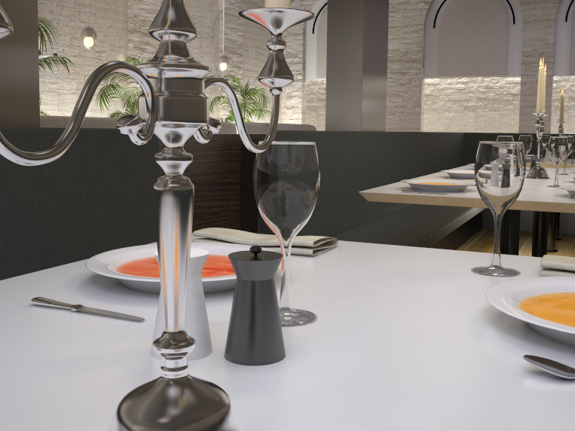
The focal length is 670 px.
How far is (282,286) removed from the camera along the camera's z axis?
87 centimetres

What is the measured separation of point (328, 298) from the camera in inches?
38.6

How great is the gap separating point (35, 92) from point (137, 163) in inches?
19.9

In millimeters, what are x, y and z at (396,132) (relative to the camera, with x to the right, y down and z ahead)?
(784, -592, 4752)

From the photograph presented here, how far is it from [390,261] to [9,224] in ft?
3.09

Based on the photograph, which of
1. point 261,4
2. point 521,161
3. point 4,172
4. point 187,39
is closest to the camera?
point 187,39

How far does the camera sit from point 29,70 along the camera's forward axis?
2.24 metres

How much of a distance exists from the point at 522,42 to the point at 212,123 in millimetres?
11200

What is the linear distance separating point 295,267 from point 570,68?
1059 cm

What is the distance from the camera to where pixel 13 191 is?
64.5 inches

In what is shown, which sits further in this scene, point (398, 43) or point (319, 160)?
point (398, 43)

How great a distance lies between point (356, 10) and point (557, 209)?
11.1 feet

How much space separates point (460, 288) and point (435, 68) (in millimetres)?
10937

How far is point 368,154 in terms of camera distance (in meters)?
4.16

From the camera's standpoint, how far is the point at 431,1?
1118cm

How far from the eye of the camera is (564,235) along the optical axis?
21.5 feet

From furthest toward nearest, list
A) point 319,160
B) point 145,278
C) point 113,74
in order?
point 113,74 > point 319,160 > point 145,278

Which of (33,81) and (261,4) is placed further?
(261,4)

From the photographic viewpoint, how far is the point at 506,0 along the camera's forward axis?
35.4 ft

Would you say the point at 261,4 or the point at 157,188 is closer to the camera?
the point at 157,188

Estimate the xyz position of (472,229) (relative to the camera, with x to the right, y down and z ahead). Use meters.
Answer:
(1.78, 0.13, 6.40)

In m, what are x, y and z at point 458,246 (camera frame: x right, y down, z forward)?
(1.49, 0.26, 5.78)

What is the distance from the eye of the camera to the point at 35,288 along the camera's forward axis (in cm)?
103
